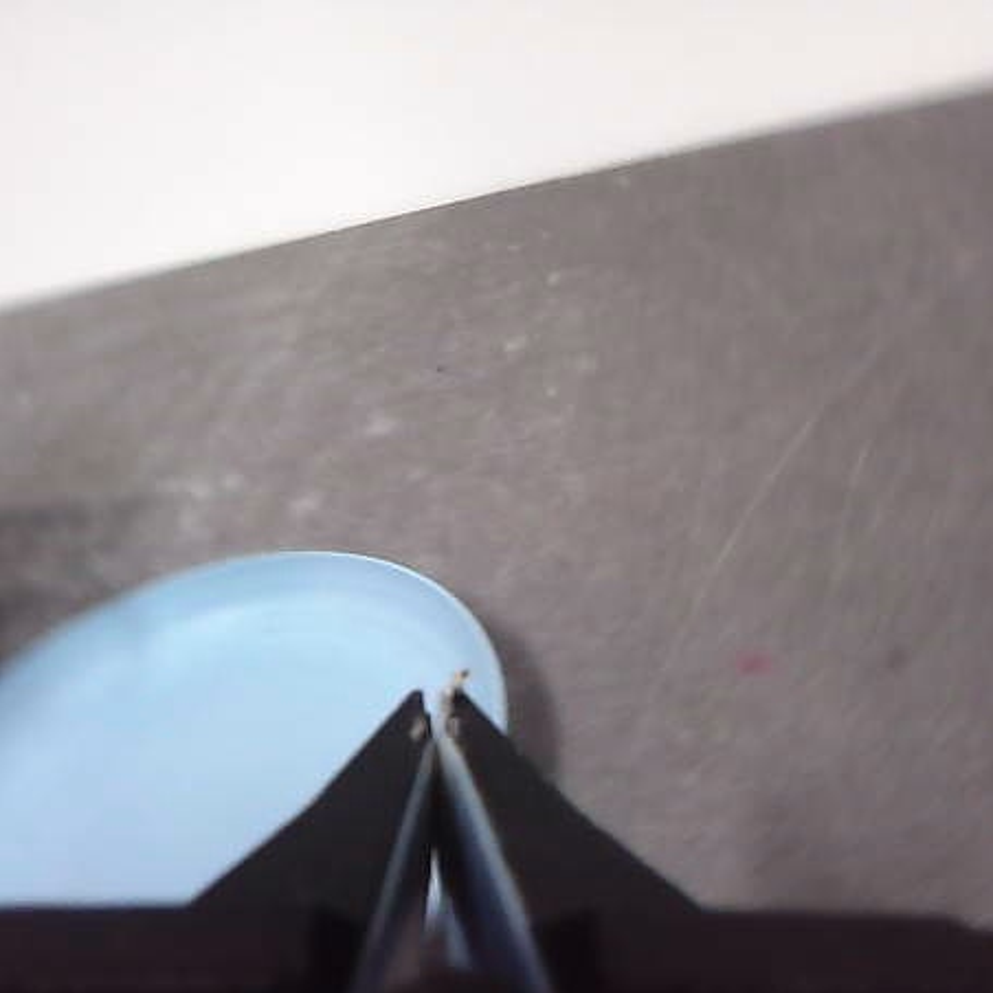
Question: What is the fingertip distance to the blue plate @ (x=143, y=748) in centimeters? Round it. Number only.
Answer: 22

